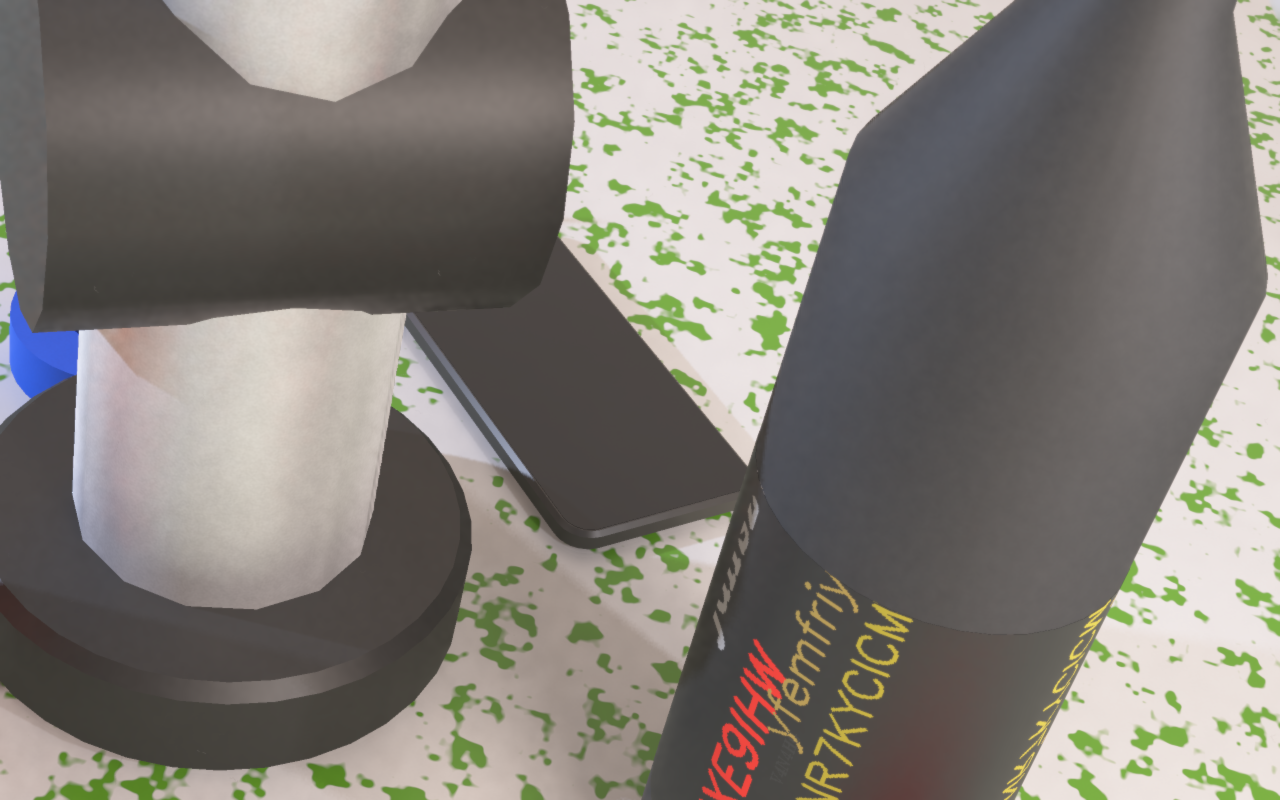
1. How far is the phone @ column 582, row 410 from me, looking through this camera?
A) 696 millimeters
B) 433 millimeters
A
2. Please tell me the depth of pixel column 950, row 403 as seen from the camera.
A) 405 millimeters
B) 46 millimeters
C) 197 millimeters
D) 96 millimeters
A
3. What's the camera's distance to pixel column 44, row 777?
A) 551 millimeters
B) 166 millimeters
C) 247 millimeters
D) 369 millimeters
A
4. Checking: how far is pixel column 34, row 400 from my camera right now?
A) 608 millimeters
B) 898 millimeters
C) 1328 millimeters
A
